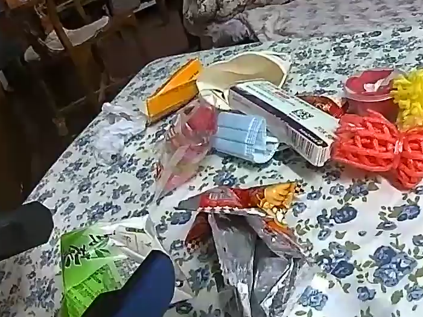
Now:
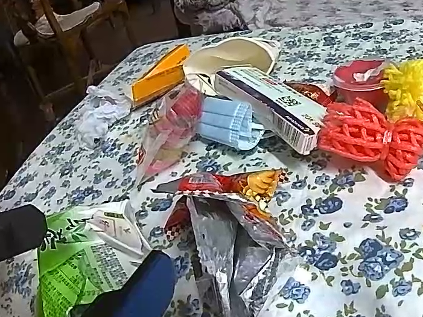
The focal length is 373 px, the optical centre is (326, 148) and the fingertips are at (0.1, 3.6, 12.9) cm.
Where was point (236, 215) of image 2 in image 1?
[255, 228]
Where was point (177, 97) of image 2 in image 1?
[191, 112]
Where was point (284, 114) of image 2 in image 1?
[297, 127]
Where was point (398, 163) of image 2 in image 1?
[410, 171]
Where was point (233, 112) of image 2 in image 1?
[247, 126]
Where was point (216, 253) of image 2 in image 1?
[236, 265]
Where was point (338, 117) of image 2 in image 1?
[350, 129]
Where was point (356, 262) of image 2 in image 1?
[371, 269]
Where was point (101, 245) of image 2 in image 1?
[124, 259]
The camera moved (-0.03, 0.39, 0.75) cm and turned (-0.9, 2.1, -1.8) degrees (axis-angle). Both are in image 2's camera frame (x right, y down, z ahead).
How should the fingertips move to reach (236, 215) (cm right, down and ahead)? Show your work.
Match in image 1: (255, 228)
Lens distortion: small
Corrected for the turn = (255, 228) rotated by (0.9, -2.1, 1.8) degrees = (239, 220)
Disparity in y = 220 − 215 = 5 px, too small to triangulate
Depth ≈ 16.6 cm
Right of the camera ≈ -4.1 cm
Down from the camera ≈ 3.1 cm
From the fingertips = (right, down, depth) − fingertips = (-4.1, 3.1, 16.6) − (0.1, 3.6, 12.9) = (-4.2, -0.5, 3.7) cm
Is that point where the fingertips would close? no
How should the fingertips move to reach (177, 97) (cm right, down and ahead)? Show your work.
Match in image 1: (191, 112)
Lens distortion: too large to triangulate
Depth ≈ 30.6 cm
Right of the camera ≈ -13.1 cm
Down from the camera ≈ -4.5 cm
From the fingertips = (right, down, depth) − fingertips = (-13.1, -4.5, 30.6) − (0.1, 3.6, 12.9) = (-13.2, -8.1, 17.7) cm
Is that point where the fingertips would close? no
